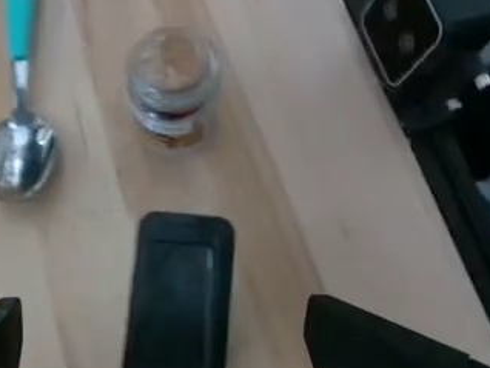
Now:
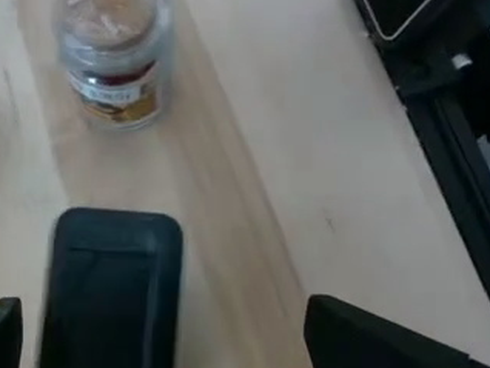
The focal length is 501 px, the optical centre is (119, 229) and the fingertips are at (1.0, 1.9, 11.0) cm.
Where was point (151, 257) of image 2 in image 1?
[213, 249]
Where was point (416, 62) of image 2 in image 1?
[417, 104]
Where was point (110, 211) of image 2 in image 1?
[179, 214]
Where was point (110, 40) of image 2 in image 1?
[172, 86]
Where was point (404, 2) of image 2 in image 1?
[405, 56]
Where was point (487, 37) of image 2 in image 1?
[472, 86]
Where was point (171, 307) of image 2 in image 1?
[226, 286]
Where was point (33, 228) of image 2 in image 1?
[100, 232]
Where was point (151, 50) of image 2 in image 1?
[202, 94]
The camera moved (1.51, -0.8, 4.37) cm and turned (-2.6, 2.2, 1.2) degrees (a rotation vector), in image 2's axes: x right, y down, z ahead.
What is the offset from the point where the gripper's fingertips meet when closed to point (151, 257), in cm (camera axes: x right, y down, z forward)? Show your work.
Same point in image 1: (213, 249)
Lens distortion: small
With the camera's turn undone = (213, 249) rotated by (2.6, -2.2, -1.2) degrees = (193, 224)
Disparity in x = 193 - 151 = 42 px
Pixels from centre = 193 - 119 = 74 px
Depth = (focal length · move right - pixels from centre · move ahead) / disparity = (501 · 1.51 - 74 · 4.37) / 42 = (756.51 - 323.38) / 42 = 433.13 / 42 = 10.3 cm
Right of the camera = (x - centre x) · depth / focal length = (151 - 119) · 10.3 / 501 = 0.7 cm
Down from the camera = (y - centre y) · depth / focal length = (257 - 229) · 10.3 / 501 = 0.6 cm
Offset = (right, down, depth) - fingertips = (0.7, 0.6, 10.3) - (1.0, 1.9, 11.0) = (-0.3, -1.3, -0.7) cm
Would closing now pinch that exact spot? maybe
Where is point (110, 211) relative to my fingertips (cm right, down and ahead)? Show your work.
Same point in image 1: (179, 214)
Lens distortion: small
With the camera's turn undone = (179, 214) rotated by (2.6, -2.2, -1.2) degrees = (159, 190)
Disparity in x = 159 - 110 = 49 px
Pixels from centre = 159 - 119 = 40 px
Depth = (focal length · move right - pixels from centre · move ahead) / disparity = (501 · 1.51 - 40 · 4.37) / 49 = (756.51 - 174.8) / 49 = 581.71 / 49 = 11.9 cm
Right of the camera = (x - centre x) · depth / focal length = (110 - 119) · 11.9 / 501 = -0.2 cm
Down from the camera = (y - centre y) · depth / focal length = (211 - 229) · 11.9 / 501 = -0.4 cm
Offset = (right, down, depth) - fingertips = (-0.2, -0.4, 11.9) - (1.0, 1.9, 11.0) = (-1.2, -2.3, 0.9) cm
Would closing now pinch that exact spot? no
